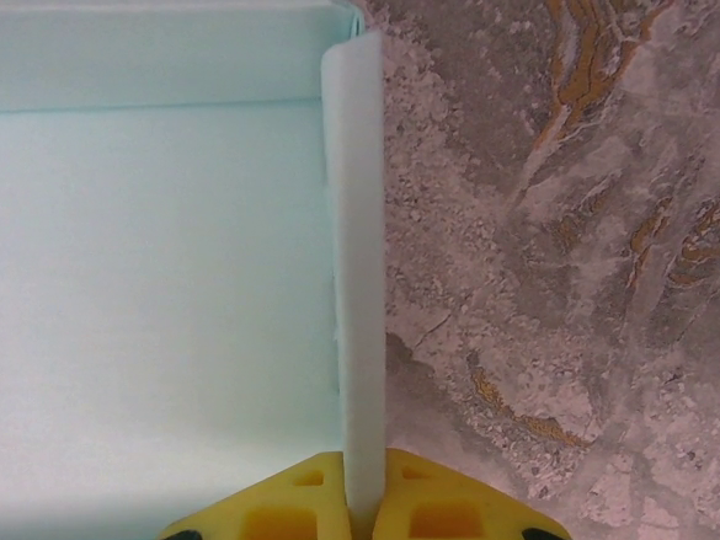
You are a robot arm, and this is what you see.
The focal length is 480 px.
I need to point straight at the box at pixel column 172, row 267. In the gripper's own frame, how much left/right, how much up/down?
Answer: The gripper should go 3.9 cm left and 3.5 cm up.
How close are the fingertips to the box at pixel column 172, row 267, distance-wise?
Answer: 5.7 cm in a straight line.
